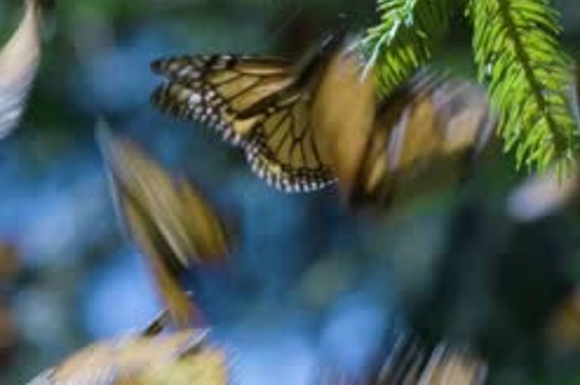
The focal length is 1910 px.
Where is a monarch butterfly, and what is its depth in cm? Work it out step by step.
Position in the image: (327, 125)
Edges: (158, 90), (482, 146)
Size in the image = √((482 - 158)² + (146 - 90)²) = 329 px
True size ≈ 8.6 cm
Depth = focal length · true size / size in the image = 1910 · 8.6 / 329 = 49.9 cm
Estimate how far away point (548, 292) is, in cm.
63.8
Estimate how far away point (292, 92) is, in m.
0.492
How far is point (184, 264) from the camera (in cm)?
51.4
